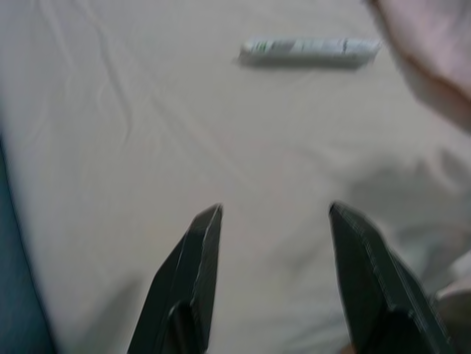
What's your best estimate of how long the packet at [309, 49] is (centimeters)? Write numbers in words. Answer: Fourteen centimetres
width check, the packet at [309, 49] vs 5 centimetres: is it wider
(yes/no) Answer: No
